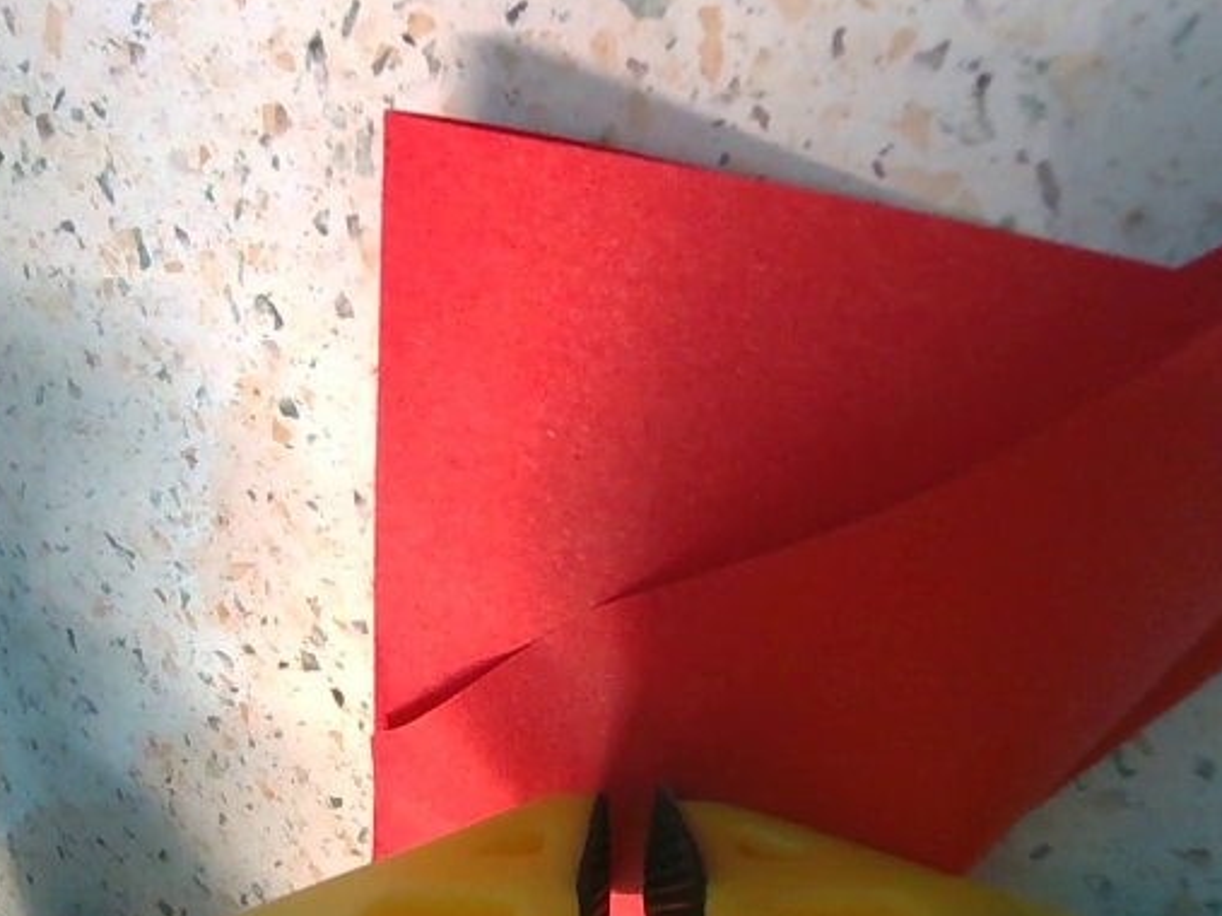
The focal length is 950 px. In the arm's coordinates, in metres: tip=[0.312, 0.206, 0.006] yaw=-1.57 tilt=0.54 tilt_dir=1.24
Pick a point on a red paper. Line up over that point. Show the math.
Red paper: pixel (813, 509)
Where the gripper would land: (641, 839)
Gap right in the image ≈ 0.016 m
Gap up in the image ≈ 0.037 m
Image right, in the arm's axes = (cos(yaw), sin(yaw)) = (cos(-1.57), sin(-1.57)) = (0.001, -1.000)
Image up, in the arm's axes = (-sin(yaw), cos(yaw)) = (1.000, 0.001)
Move = gap right × image right + gap up × image up = 0.016 × (0.001, -1.000) + 0.037 × (1.000, 0.001) = (0.037, -0.016) m
New position = tip + move = (0.312, 0.206) + (0.037, -0.016) = (0.349, 0.190) m
Length of the move = √(0.037² + (-0.016)²) = 0.040 m
Already lined up (within 0.02 m)? 0.040 ≥ 0.02, so no
